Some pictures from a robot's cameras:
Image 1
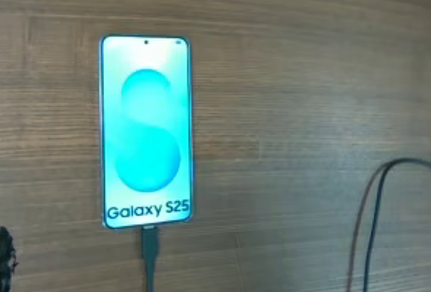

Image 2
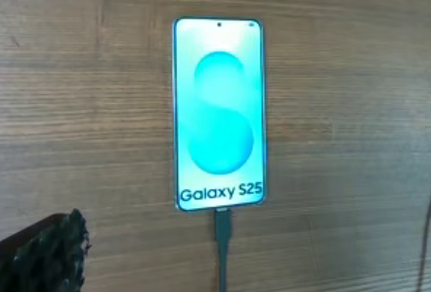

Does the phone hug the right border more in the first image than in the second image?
no
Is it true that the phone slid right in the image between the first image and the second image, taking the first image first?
yes
